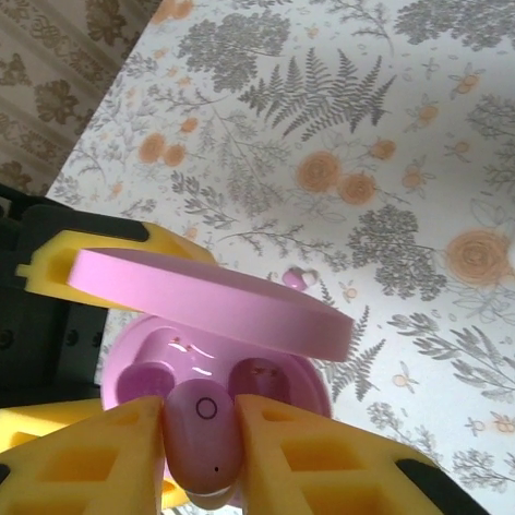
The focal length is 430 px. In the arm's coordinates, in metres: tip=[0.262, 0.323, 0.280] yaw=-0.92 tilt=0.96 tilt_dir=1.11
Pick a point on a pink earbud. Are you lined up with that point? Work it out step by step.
Pink earbud: pixel (206, 429)
Spot straight below the gripper: (200, 415)
Offset right in the image: about 0.008 m
Offset up in the image: about -0.003 m
Image right, in the arm's axes = (cos(yaw), sin(yaw)) = (cos(-0.92), sin(-0.92)) = (0.606, -0.796)
Image up, in the arm's axes = (-sin(yaw), cos(yaw)) = (0.796, 0.606)
Move = offset right * image right + offset up * image up = 0.008 * (0.606, -0.796) + (-0.003) * (0.796, 0.606) = (0.002, -0.008) m
Target = tip + move = (0.262, 0.323) + (0.002, -0.008) = (0.264, 0.315) m
Distance to move = sqrt(0.002^2 + (-0.008)^2) = 0.008 m
Lined up (within 0.02 m)? 0.008 < 0.02, so yes
